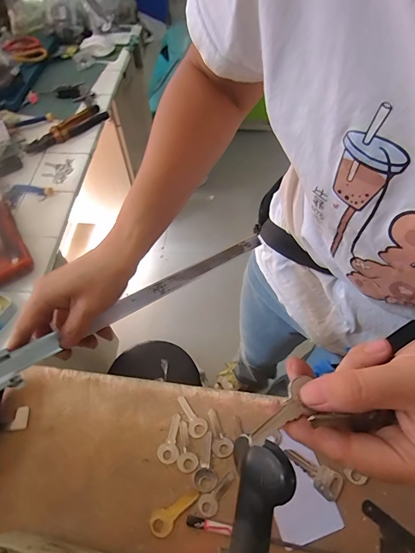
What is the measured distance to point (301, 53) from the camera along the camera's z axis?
0.21 metres

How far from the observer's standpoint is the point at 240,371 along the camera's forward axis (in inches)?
43.15

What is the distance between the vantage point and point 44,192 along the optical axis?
67.4 centimetres

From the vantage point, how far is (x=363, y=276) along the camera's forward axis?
0.29 metres

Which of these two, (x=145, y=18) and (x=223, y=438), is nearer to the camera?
(x=223, y=438)

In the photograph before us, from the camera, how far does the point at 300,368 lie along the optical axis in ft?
0.59

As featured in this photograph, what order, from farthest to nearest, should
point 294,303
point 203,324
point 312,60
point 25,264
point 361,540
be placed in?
point 203,324, point 25,264, point 294,303, point 361,540, point 312,60

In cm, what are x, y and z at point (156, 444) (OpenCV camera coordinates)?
(-4.7, 15.5, 30.5)

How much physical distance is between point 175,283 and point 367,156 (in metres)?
0.23

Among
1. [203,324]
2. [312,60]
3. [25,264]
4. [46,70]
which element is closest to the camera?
[312,60]

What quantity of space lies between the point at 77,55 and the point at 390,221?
1062 mm

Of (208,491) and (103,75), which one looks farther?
(103,75)

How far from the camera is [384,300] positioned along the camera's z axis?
1.009ft

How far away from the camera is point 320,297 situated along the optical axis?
39.7 cm

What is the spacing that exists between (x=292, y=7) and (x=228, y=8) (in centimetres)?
7.0

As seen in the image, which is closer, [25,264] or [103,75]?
[25,264]

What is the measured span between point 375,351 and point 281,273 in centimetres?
25.7

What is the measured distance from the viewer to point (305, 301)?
418mm

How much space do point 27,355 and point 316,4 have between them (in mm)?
323

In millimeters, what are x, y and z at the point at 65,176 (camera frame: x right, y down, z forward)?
(-302, -213, 705)

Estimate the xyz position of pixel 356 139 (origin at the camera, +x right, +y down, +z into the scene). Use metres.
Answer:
(0.092, -0.085, 0.205)

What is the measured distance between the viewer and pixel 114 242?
27.5 cm

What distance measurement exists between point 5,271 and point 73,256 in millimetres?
952
